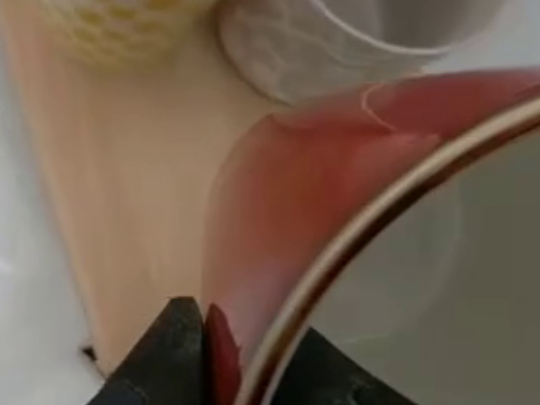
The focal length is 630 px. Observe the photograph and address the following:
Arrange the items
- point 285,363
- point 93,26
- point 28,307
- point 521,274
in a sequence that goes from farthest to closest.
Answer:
point 28,307, point 93,26, point 521,274, point 285,363

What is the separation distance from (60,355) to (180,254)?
0.162 metres

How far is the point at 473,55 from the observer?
543 mm

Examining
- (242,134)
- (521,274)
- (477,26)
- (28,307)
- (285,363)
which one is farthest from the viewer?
(28,307)

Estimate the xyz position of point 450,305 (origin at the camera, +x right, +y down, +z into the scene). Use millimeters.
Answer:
(39, 23, 144)

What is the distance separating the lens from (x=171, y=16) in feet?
0.701

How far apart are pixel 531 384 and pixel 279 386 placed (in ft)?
0.259

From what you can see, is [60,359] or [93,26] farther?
[60,359]

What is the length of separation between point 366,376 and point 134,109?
23.3cm

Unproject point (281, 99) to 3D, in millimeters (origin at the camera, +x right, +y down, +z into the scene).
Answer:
(4, -49, 305)

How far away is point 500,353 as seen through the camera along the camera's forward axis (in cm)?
14.0

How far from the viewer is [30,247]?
1.301ft

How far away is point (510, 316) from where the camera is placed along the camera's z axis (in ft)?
0.456

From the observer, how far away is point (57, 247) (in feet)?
1.322

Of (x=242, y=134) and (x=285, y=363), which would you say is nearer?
(x=285, y=363)

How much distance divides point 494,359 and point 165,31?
0.158m

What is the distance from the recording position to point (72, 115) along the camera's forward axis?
274mm

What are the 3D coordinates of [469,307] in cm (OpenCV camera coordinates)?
(4.2, 2.3, 14.2)

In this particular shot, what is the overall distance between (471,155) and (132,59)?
0.209m

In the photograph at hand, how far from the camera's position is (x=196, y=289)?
28.9cm

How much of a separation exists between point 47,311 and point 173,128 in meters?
0.178

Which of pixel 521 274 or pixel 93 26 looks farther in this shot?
pixel 93 26

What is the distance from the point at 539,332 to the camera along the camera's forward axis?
137 millimetres
